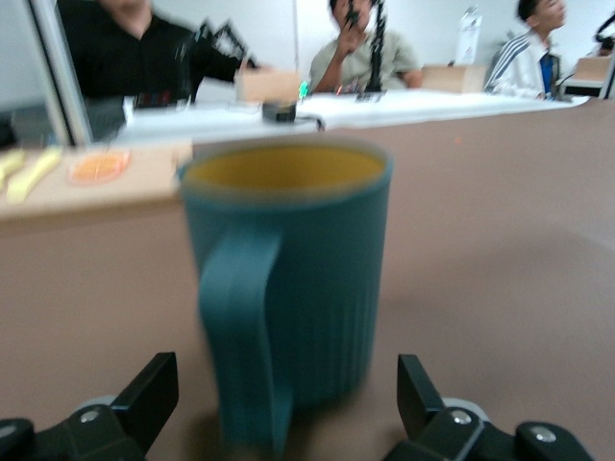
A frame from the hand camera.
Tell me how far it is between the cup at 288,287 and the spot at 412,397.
57 millimetres
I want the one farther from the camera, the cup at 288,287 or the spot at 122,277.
the spot at 122,277
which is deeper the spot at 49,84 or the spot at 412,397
the spot at 49,84
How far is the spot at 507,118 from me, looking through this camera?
775 millimetres
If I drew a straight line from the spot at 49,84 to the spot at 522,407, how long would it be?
692 millimetres
